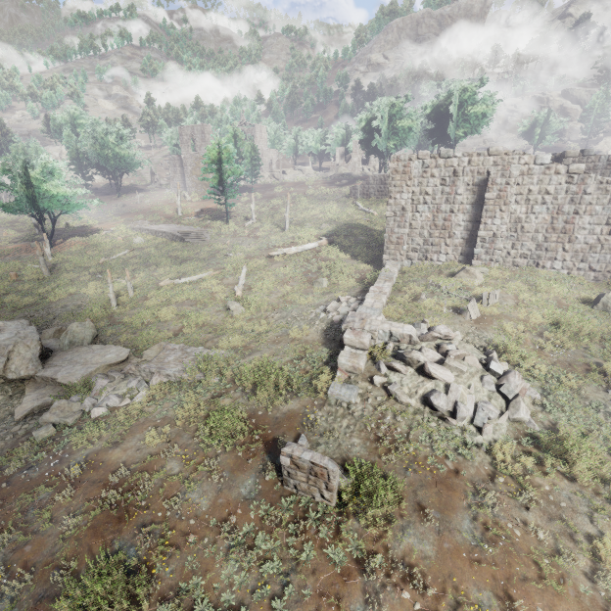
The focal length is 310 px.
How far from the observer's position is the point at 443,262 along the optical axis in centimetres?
1896

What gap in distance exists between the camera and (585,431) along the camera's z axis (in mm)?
8646

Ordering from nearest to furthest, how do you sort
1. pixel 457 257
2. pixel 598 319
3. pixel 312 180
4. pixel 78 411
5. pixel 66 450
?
pixel 66 450 < pixel 78 411 < pixel 598 319 < pixel 457 257 < pixel 312 180

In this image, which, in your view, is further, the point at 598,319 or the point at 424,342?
the point at 598,319

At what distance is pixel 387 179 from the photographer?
37.6 metres

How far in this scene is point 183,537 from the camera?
22.2 feet

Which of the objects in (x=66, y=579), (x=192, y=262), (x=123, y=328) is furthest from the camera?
(x=192, y=262)

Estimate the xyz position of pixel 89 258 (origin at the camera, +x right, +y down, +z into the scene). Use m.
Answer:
(-20.18, -4.37, 29.21)

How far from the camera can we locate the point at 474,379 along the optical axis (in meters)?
9.43

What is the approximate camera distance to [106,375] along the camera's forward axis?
12615 millimetres

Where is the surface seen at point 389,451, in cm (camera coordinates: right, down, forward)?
(217, 379, 814)

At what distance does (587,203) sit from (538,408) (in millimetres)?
12293

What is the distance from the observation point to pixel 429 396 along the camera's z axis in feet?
29.4

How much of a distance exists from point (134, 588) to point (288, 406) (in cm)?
509

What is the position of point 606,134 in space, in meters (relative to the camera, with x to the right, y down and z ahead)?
(68.03, -38.66, 71.02)

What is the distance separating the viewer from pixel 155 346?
1403cm

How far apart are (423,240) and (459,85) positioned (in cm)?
3459

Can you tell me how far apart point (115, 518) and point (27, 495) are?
251 centimetres

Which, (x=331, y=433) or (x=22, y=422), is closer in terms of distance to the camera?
(x=331, y=433)

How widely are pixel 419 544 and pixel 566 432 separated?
220 inches

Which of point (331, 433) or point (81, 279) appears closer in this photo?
point (331, 433)

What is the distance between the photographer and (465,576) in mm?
6053

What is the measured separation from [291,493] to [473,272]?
13712 millimetres
